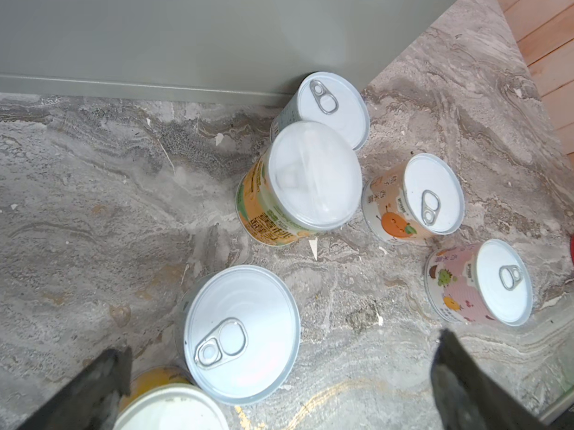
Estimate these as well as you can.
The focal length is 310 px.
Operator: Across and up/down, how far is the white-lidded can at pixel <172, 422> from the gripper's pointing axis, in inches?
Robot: left 2.0, then down 3.2
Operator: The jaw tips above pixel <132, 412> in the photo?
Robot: yes
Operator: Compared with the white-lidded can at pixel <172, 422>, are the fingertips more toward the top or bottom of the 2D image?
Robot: top
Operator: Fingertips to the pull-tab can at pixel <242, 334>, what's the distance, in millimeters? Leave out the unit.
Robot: 109
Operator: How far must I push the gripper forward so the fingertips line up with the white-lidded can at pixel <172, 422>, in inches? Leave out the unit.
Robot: 1.1
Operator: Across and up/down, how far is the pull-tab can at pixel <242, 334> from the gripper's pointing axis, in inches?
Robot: left 0.8, then down 3.1
